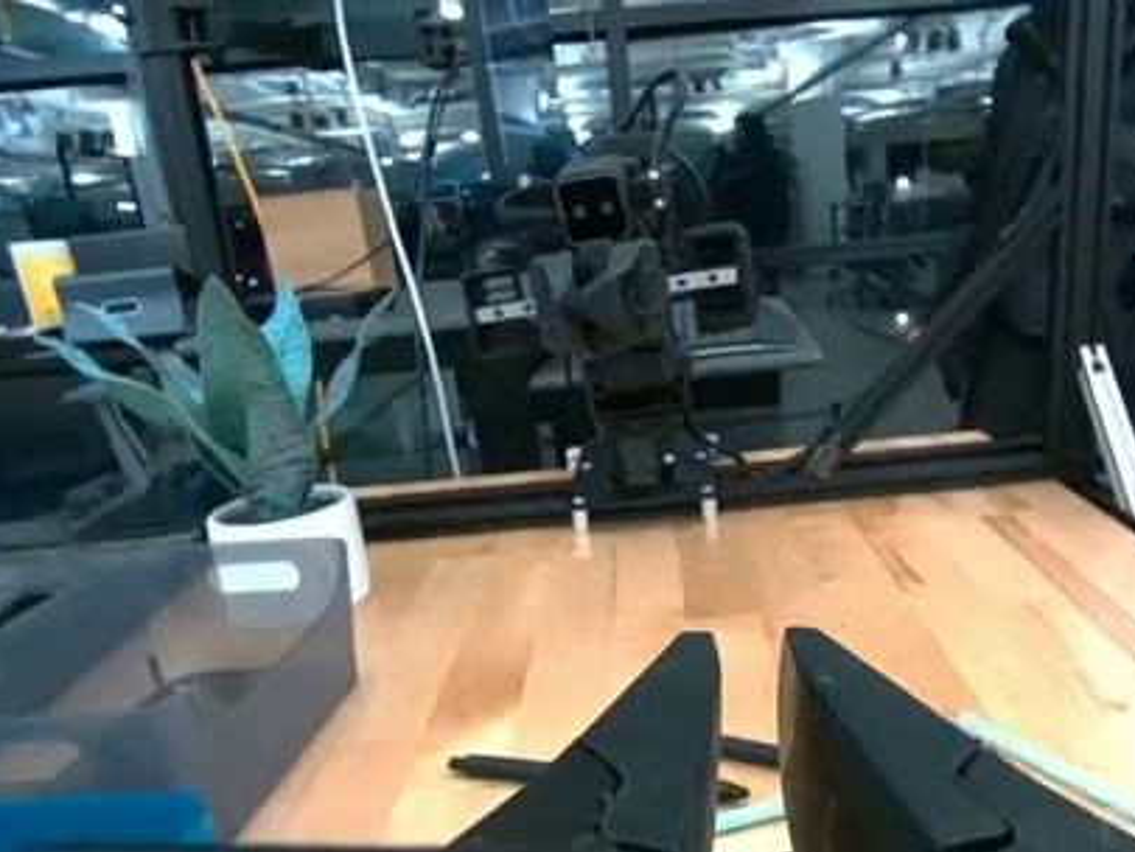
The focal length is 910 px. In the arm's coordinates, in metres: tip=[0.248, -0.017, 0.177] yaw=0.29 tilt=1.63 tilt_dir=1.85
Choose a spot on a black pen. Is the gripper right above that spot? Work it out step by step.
Black pen: pixel (489, 769)
Spot straight below the gripper: below the picture
Gap right in the picture ≈ -0.107 m
Gap up in the picture ≈ 0.277 m
Picture right, in the arm's axes = (cos(yaw), sin(yaw)) = (cos(0.29), sin(0.29)) = (0.958, 0.286)
Picture up, in the arm's axes = (-sin(yaw), cos(yaw)) = (-0.286, 0.958)
Move = gap right · picture right + gap up · picture up = -0.107 · (0.958, 0.286) + 0.277 · (-0.286, 0.958) = (-0.182, 0.235) m
Goal = tip + move = (0.248, -0.017) + (-0.182, 0.235) = (0.066, 0.218) m
Distance to move = √((-0.182)² + 0.235²) = 0.297 m
Lined up (within 0.02 m)? 0.297 ≥ 0.02, so no
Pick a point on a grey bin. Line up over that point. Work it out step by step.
Grey bin: pixel (4, 730)
Spot straight below the gripper: below the picture
Gap right in the picture ≈ -0.279 m
Gap up in the picture ≈ 0.215 m
Picture right, in the arm's axes = (cos(yaw), sin(yaw)) = (cos(0.29), sin(0.29)) = (0.958, 0.286)
Picture up, in the arm's axes = (-sin(yaw), cos(yaw)) = (-0.286, 0.958)
Move = gap right · picture right + gap up · picture up = -0.279 · (0.958, 0.286) + 0.215 · (-0.286, 0.958) = (-0.329, 0.126) m
Goal = tip + move = (0.248, -0.017) + (-0.329, 0.126) = (-0.081, 0.109) m
Distance to move = √((-0.329)² + 0.126²) = 0.352 m
Lined up before the move (within 0.02 m)? 0.352 ≥ 0.02, so no
